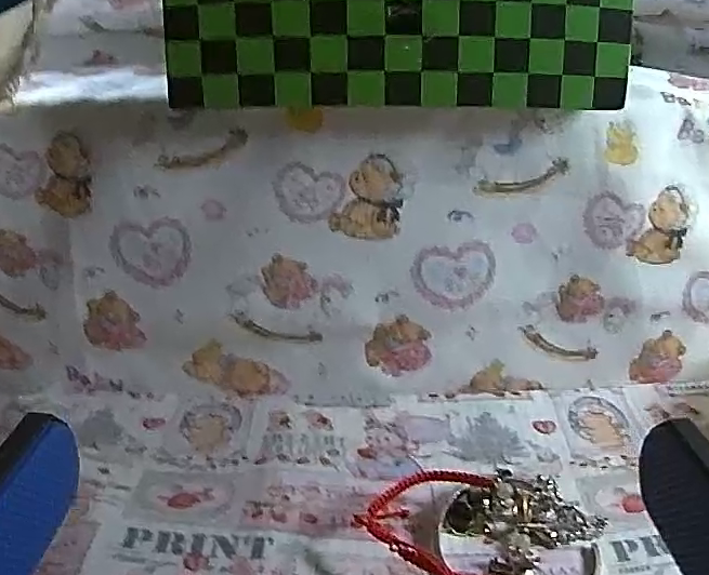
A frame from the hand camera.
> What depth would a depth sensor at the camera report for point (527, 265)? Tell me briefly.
Close to 0.285 meters.
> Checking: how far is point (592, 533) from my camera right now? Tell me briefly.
0.225 meters.
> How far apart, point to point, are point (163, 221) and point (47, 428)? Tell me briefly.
Best guess: 0.183 meters.
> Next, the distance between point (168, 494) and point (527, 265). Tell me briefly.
I get 0.178 meters.
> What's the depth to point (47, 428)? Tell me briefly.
I'd estimate 0.099 meters.
